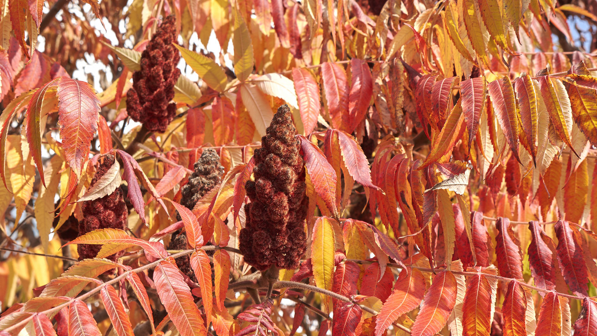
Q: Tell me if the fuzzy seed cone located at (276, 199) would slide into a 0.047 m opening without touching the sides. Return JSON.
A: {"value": false}
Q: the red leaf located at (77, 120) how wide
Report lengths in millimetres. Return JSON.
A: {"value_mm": 38}
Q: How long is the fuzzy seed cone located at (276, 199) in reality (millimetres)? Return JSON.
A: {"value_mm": 161}
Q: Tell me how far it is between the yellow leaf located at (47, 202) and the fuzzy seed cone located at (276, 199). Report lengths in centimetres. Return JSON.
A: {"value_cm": 33.7}
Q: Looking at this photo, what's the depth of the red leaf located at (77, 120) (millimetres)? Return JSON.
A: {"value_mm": 686}
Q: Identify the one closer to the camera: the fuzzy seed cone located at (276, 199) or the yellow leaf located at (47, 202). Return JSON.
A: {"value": "fuzzy seed cone"}
